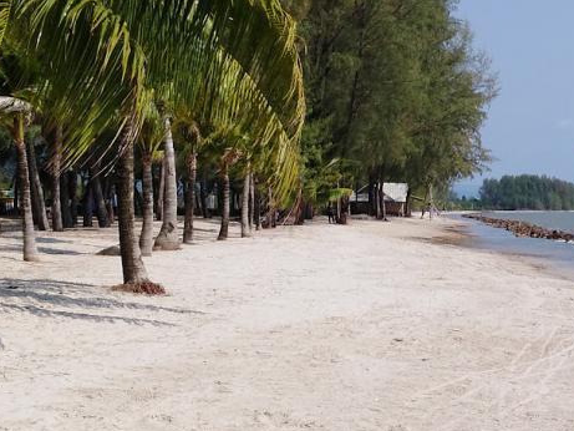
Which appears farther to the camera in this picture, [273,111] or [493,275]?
[493,275]

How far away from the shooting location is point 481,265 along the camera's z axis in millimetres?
27993

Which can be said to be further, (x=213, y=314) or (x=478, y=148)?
(x=478, y=148)

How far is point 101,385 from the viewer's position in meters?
8.72

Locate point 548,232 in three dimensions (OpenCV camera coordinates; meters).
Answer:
(19.47, 1.23, 73.23)

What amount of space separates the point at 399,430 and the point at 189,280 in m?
9.94

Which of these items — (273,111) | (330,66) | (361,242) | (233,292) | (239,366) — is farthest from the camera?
(330,66)

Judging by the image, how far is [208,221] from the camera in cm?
4532

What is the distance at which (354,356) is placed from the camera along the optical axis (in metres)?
10.7

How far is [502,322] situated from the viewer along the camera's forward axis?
1448 centimetres

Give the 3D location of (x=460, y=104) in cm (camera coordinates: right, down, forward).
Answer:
(868, -563, 5003)

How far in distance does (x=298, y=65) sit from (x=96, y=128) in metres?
2.39

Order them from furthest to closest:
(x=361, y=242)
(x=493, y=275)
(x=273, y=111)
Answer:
(x=361, y=242), (x=493, y=275), (x=273, y=111)

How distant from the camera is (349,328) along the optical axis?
12.7 m

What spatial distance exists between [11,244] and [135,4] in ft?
48.1

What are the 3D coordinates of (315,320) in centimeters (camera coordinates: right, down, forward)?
(39, 136, 1313)

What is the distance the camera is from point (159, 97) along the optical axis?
1241 centimetres

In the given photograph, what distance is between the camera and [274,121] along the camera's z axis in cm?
1226

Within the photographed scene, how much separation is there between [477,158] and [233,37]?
143 ft

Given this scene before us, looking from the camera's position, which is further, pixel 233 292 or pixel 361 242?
pixel 361 242

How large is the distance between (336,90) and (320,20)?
3188mm

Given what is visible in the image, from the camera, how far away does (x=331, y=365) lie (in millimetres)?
10090

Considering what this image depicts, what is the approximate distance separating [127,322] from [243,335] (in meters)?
1.39
